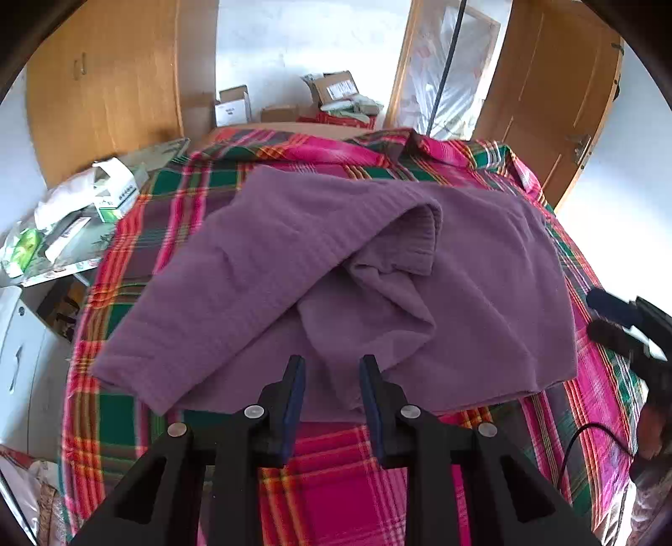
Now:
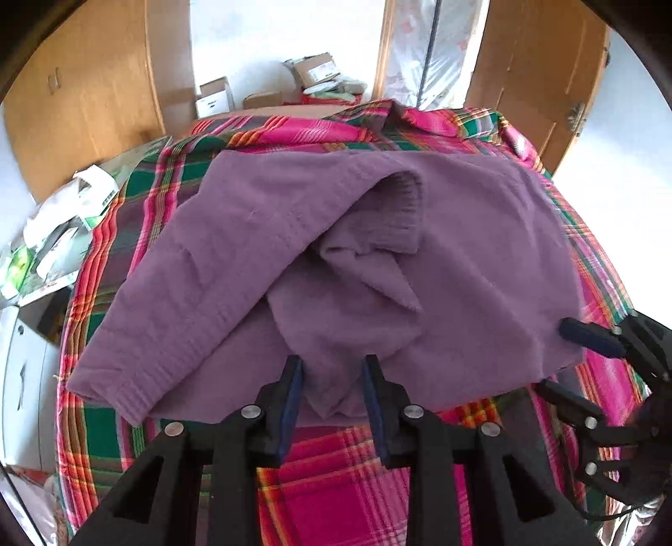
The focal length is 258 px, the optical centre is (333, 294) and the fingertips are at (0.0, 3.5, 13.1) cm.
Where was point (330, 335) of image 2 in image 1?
[352, 341]
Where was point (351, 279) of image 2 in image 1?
[374, 293]
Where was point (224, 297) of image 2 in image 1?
[258, 300]
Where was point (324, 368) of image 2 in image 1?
[345, 369]
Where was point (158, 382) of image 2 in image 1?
[189, 372]
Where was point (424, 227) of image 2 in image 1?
[436, 253]
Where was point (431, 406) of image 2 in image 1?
[431, 408]
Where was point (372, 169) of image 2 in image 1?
[400, 200]
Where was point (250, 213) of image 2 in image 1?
[287, 227]
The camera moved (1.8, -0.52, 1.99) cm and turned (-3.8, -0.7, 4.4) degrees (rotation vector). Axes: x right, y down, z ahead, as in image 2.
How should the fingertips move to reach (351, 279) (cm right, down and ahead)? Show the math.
Match in image 1: (374, 293)
Lens distortion: small
With the camera's turn undone = (374, 293) rotated by (3.8, 0.7, -4.4) degrees = (377, 273)
Parallax in x = 377 - 351 = 26 px
Pixels from centre = 377 - 333 = 44 px
Depth = (focal length · move right - pixels from centre · move ahead) / parallax = (258 · 1.8 - 44 · 1.99) / 26 = (464.4 - 87.56) / 26 = 376.84 / 26 = 14.5 cm
Right of the camera = (x - centre x) · depth / focal length = (351 - 333) · 14.5 / 258 = 1.0 cm
Down from the camera = (y - centre y) · depth / focal length = (279 - 294) · 14.5 / 258 = -0.8 cm
Offset = (right, down, depth) - fingertips = (1.0, -0.8, 14.5) - (0.0, 3.5, 13.1) = (1.0, -4.3, 1.4) cm
Between the fingers? no
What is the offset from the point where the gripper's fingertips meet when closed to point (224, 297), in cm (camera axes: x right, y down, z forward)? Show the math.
Match in image 1: (258, 300)
Lens distortion: too large to triangulate
Depth ≈ 14.3 cm
Right of the camera ≈ -6.5 cm
Down from the camera ≈ 0.2 cm
Offset = (right, down, depth) - fingertips = (-6.5, 0.2, 14.3) - (0.0, 3.5, 13.1) = (-6.5, -3.3, 1.2) cm
Between the fingers? no
